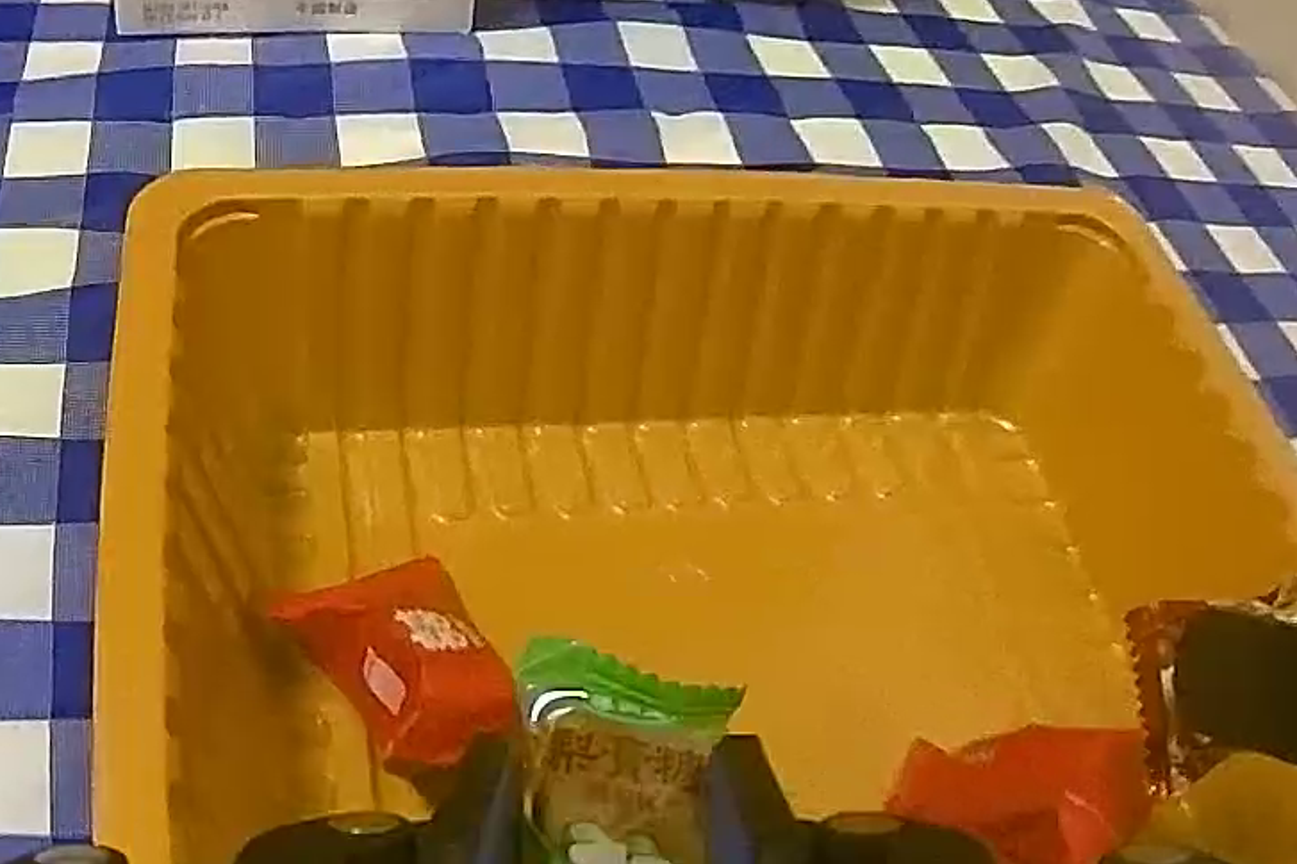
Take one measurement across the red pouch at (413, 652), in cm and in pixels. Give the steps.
True size ≈ 3.0 cm
Opposite edges: (348, 694), (468, 618)
Size in pixels = √((468 - 348)² + (694 - 618)²) = 142 px
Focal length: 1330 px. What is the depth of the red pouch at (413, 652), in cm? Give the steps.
Depth = focal length × true size / size in pixels = 1330 × 3.0 / 142 = 28.1 cm
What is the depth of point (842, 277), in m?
0.345
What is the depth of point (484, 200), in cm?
31.1
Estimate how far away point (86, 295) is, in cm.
35.0
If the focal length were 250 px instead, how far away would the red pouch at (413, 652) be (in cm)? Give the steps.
Depth = focal length × true size / size in pixels = 250 × 3.0 / 142 = 5.3 cm
